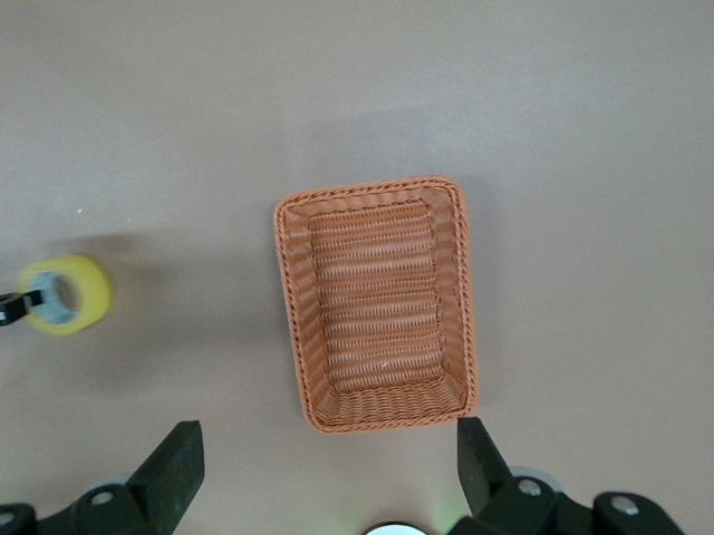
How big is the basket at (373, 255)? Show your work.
Actual size ≈ 34.0 cm
Opposite edges: (365, 184), (397, 427)
Apparent size = √((397 - 365)² + (427 - 184)²) = 245 px
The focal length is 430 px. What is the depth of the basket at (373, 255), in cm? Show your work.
Distance from the camera = focal length · actual size / apparent size = 430 · 34.0 / 245 = 59.7 cm
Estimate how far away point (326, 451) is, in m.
0.674
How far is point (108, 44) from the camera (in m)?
0.569
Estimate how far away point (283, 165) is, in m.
0.592
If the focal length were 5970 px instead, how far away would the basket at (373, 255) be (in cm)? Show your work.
Distance from the camera = focal length · actual size / apparent size = 5970 · 34.0 / 245 = 828.5 cm
